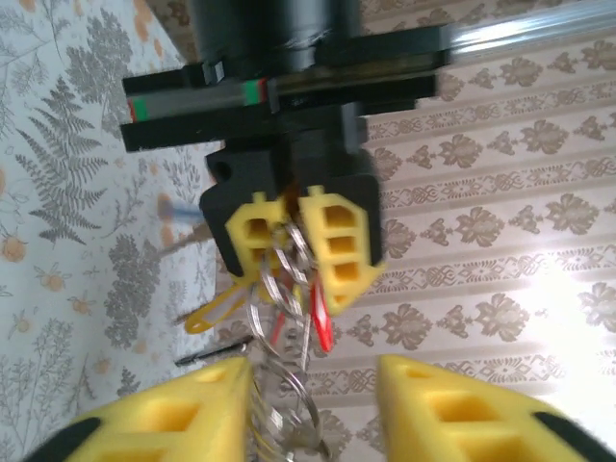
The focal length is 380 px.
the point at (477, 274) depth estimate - 570 mm
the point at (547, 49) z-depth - 679 mm
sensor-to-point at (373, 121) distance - 709 mm
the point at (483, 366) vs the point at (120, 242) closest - the point at (120, 242)
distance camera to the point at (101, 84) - 404 mm
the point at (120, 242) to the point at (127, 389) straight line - 152 mm
